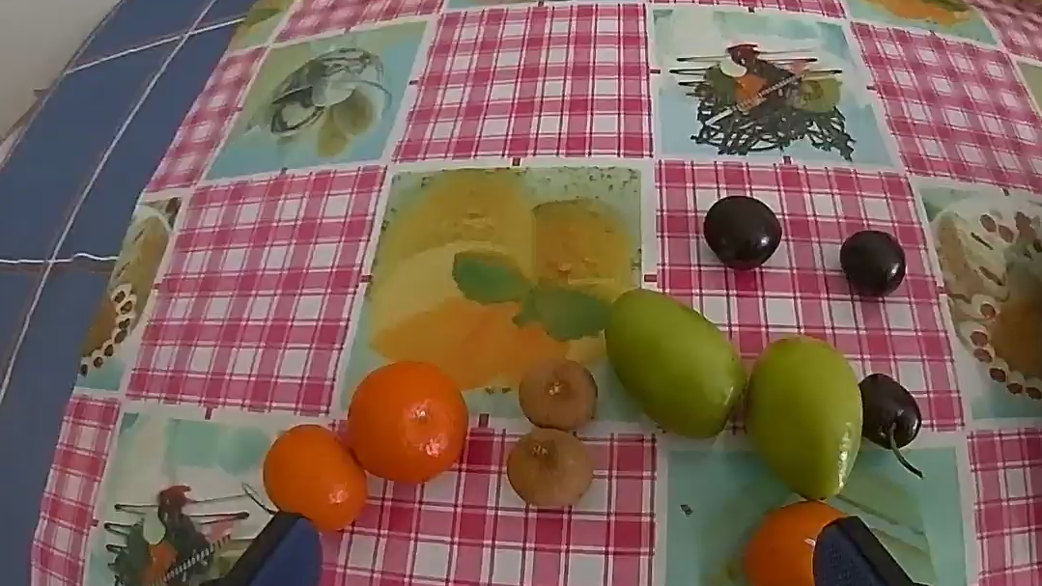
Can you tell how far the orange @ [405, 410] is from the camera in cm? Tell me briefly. Its depth is about 17.6 centimeters.
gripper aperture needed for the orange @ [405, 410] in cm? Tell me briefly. Around 3.8 centimeters across.
